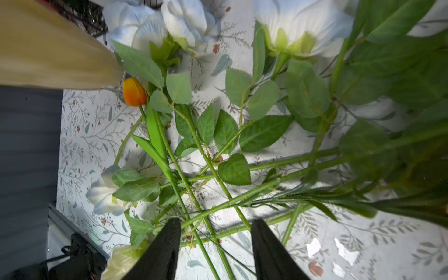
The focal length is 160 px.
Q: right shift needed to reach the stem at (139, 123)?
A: no
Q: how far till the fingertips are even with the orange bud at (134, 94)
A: 17.9 centimetres
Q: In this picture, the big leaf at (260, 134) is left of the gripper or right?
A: right
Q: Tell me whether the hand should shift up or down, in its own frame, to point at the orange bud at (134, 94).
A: up
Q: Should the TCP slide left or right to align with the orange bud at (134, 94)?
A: left
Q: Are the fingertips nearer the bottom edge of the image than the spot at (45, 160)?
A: yes
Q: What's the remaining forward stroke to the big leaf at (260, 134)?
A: 8.7 centimetres
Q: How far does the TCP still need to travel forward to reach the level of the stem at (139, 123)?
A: 20.1 centimetres
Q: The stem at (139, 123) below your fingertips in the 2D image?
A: no
